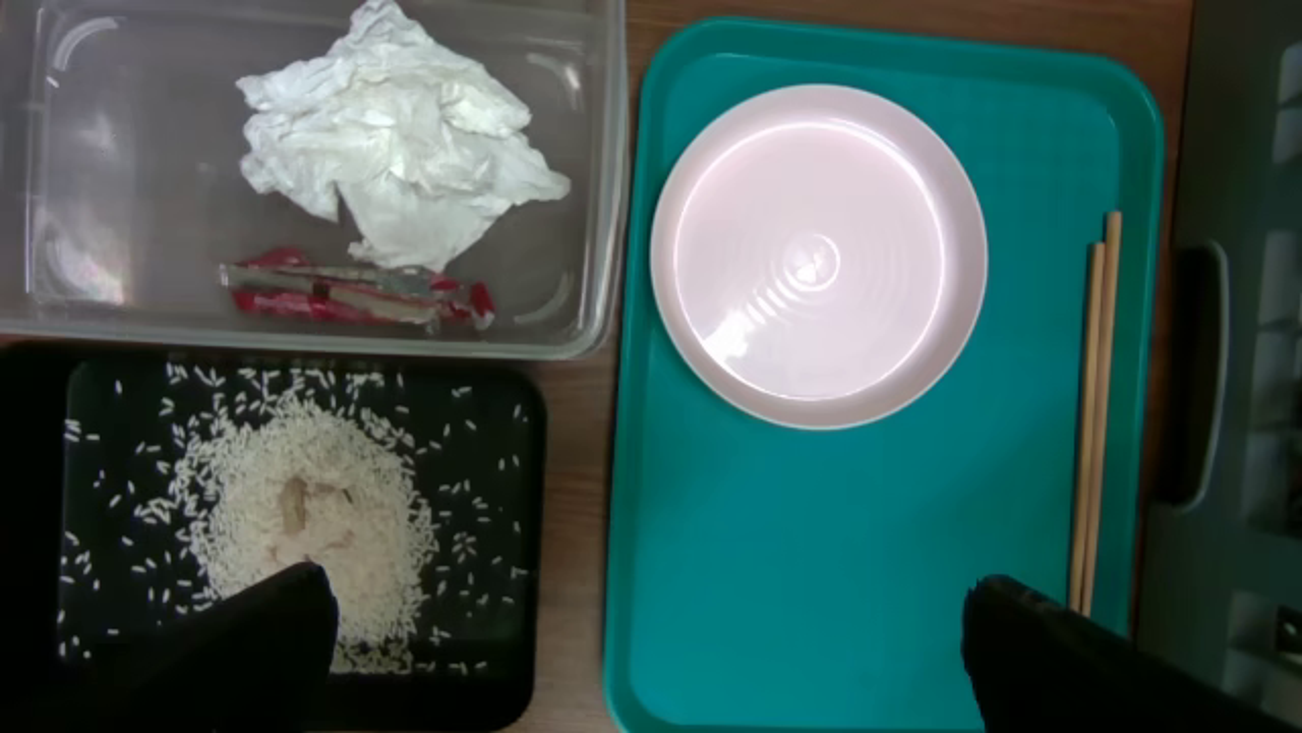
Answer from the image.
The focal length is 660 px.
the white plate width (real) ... 187 mm.
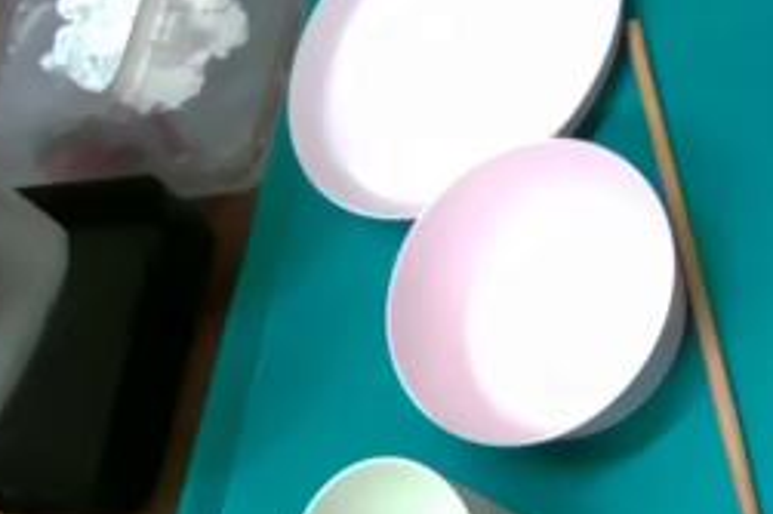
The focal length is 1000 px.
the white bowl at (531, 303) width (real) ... 115 mm.
